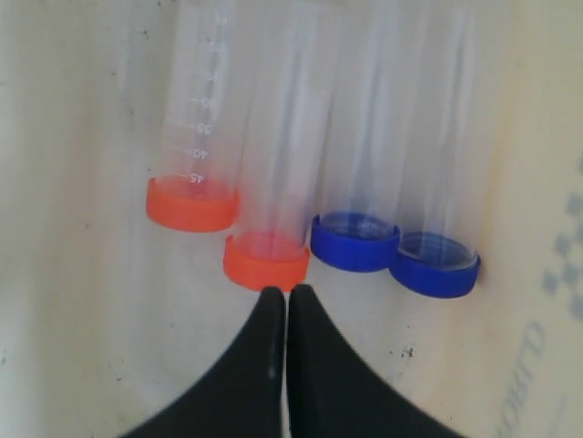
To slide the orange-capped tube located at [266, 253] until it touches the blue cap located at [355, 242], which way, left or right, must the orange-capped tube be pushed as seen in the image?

right

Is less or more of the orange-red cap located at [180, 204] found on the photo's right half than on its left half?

less

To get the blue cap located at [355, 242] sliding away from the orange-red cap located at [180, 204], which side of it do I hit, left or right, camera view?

left

